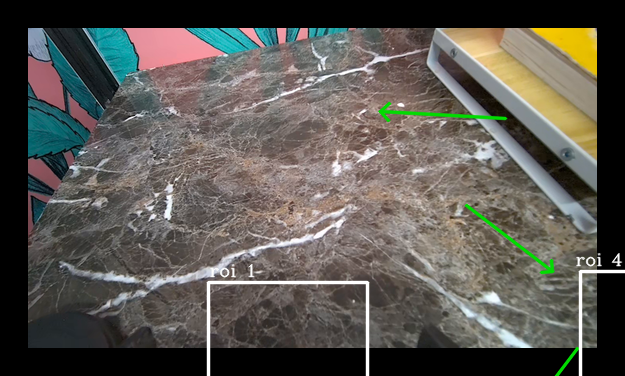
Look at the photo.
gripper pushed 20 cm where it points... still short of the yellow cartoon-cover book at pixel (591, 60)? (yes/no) no
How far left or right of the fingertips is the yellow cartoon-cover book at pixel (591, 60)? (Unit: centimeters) right by 20 cm
